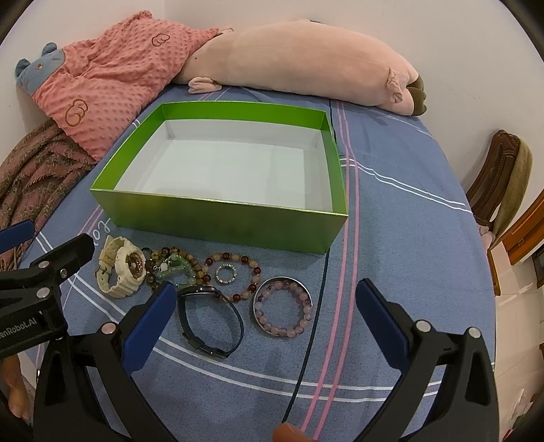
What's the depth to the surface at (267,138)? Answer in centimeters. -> Approximately 33.4 cm.
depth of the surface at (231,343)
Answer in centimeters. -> 17.3 cm or so.
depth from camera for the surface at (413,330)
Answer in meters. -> 0.062 m from the camera.
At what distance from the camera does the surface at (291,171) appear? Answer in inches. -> About 12.1 in from the camera.
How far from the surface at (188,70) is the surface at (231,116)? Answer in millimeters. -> It comes to 327 mm.
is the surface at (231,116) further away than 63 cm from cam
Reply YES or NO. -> NO.
